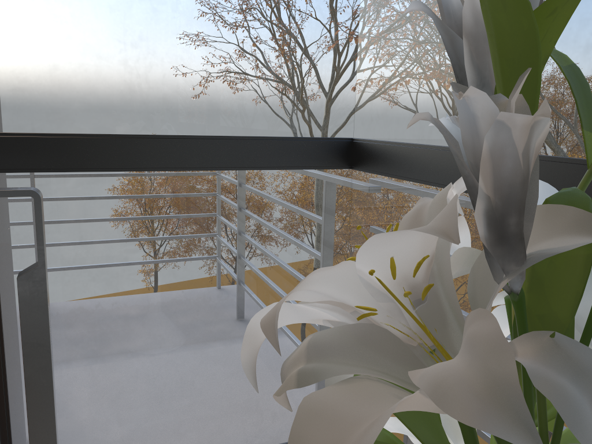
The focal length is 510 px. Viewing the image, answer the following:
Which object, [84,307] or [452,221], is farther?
[84,307]

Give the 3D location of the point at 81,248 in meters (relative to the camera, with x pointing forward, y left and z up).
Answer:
(3.41, 1.43, -0.21)

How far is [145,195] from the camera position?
7.02 meters

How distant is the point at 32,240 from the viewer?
322 centimetres

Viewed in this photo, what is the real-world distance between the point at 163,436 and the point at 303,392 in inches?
71.2

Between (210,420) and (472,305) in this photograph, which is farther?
(210,420)

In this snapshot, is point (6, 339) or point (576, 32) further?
point (6, 339)

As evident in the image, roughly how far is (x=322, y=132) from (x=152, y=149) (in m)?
21.5

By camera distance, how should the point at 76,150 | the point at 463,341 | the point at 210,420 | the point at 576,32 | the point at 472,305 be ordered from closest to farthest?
the point at 463,341, the point at 472,305, the point at 76,150, the point at 576,32, the point at 210,420

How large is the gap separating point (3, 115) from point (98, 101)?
1.92 ft

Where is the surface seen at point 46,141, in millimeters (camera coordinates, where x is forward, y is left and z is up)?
(1223, 595, 179)

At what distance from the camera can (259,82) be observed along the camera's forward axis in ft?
13.4

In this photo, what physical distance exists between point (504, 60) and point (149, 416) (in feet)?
19.8

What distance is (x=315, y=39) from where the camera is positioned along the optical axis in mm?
4138

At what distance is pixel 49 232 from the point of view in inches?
131

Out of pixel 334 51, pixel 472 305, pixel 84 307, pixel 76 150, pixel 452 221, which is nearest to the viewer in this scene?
pixel 452 221

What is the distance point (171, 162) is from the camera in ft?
4.41

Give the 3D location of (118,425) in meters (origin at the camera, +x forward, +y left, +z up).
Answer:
(5.58, 1.94, -2.28)

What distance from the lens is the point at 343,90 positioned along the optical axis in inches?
166

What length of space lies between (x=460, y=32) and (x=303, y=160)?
1150 millimetres

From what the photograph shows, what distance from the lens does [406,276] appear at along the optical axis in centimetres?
32

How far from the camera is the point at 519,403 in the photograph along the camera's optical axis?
0.20 metres

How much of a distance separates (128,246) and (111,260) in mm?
196
